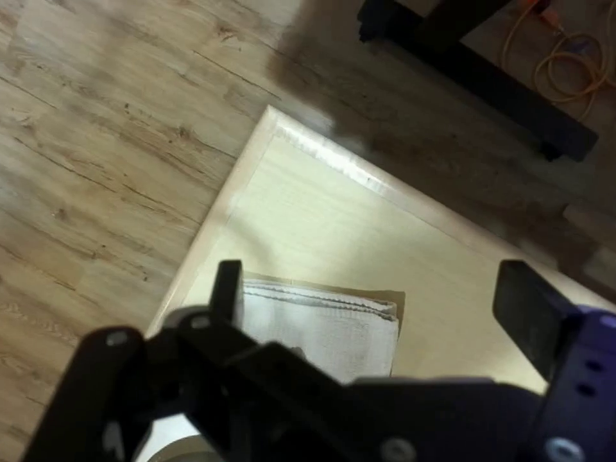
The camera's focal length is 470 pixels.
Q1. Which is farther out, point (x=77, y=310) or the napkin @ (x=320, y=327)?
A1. Point (x=77, y=310)

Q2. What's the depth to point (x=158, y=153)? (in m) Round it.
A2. 1.30 meters

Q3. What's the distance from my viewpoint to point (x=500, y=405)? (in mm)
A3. 91 millimeters

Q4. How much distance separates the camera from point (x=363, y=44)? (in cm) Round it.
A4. 124 centimeters

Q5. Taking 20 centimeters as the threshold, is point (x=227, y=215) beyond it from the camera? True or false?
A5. True

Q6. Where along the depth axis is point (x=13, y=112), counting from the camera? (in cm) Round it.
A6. 129 centimeters

